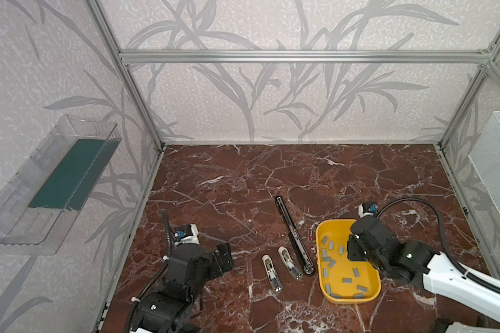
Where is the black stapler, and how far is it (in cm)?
(299, 247), 91.7 cm
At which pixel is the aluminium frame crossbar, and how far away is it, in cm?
(451, 56), 97.0 cm
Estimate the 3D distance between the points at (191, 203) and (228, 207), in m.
0.130
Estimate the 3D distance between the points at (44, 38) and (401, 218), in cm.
111.5
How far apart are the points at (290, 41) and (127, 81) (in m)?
0.561
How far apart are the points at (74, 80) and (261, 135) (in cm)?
65.2
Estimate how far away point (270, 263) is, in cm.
86.3
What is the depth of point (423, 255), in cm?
56.6
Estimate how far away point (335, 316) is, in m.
0.819
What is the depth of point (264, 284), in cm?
87.3
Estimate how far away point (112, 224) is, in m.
0.972
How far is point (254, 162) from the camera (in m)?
1.180
